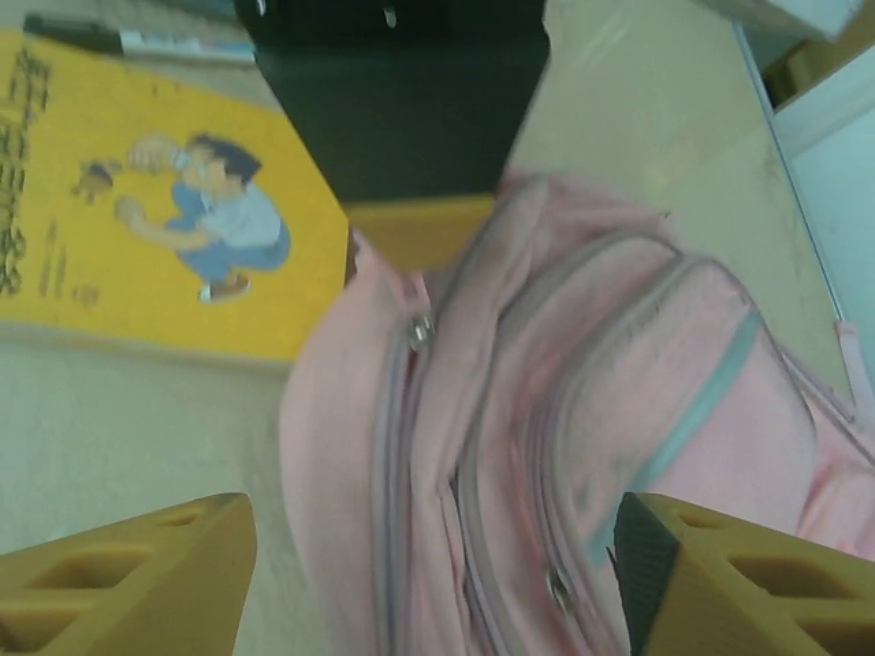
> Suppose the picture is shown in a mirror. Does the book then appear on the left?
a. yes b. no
b
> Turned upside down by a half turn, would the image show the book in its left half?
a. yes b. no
b
